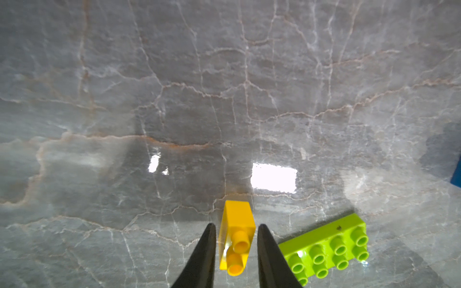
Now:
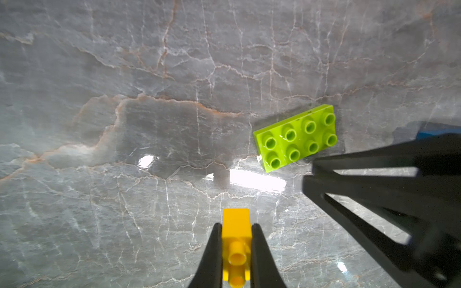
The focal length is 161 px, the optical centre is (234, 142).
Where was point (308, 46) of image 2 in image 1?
[300, 42]
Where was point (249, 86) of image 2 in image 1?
[216, 108]
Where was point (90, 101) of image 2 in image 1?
out of view
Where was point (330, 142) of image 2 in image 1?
moved
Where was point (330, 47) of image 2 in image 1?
[333, 40]
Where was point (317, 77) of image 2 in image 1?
[315, 85]
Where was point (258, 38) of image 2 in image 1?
[221, 39]
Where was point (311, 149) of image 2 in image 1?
moved
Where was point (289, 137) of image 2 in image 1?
moved
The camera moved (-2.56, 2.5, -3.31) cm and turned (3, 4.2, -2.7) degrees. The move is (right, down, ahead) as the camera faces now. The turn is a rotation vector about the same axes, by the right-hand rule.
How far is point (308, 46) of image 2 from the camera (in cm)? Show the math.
In image 1: (300, 42)
Lens distortion: small, but non-square pixels can throw off triangulation
Depth: about 11.6 cm
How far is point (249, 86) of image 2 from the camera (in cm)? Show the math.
In image 1: (216, 108)
Lens distortion: small
Corrected for the turn = (216, 108) rotated by (-3, -4.2, 2.7) degrees = (206, 115)
Parallax in x = 206 - 249 = -43 px
Pixels from centre = 206 - 234 = -28 px
Depth = (focal length * move right - pixels from centre * move ahead) / parallax = (161 * (-2.56) - (-28) * (-3.31)) / (-43) = (-412.16 - 92.68) / (-43) = -504.84 / (-43) = 11.7 cm
